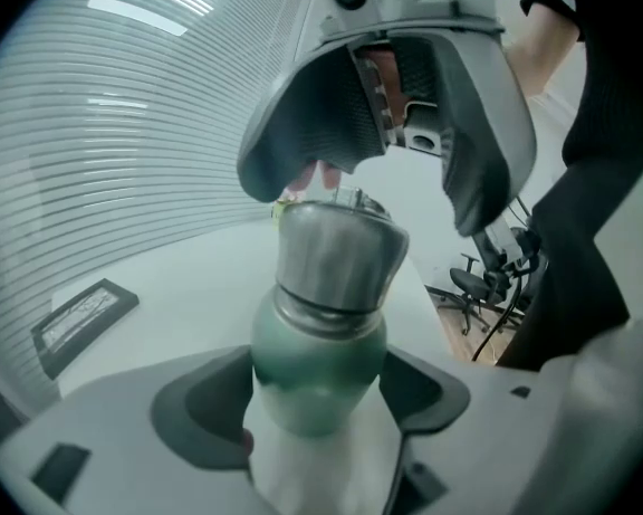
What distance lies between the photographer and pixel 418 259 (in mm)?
1996

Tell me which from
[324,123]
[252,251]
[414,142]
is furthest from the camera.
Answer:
[252,251]

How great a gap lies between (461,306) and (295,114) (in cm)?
211.0

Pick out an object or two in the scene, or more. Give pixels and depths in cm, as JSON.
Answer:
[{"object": "silver lid", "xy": [339, 260], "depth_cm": 4.5}, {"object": "travel cup", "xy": [320, 356], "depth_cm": 5.2}]

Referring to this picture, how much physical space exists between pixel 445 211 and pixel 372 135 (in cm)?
224.4

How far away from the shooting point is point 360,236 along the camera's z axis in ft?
0.141

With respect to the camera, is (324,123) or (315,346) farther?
(324,123)

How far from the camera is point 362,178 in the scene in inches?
72.02

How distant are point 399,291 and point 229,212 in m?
0.584

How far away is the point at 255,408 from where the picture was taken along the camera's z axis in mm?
98

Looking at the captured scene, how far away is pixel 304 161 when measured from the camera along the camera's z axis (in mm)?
85

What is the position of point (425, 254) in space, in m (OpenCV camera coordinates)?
(1.321, -0.052, 1.954)

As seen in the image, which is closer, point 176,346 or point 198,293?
point 176,346

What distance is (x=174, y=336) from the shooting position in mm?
135

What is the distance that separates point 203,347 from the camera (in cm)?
13.7

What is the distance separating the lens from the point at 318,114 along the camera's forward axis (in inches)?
3.05

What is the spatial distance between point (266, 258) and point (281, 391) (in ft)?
1.082

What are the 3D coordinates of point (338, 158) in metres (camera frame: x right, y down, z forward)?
(0.012, -0.067, 0.104)
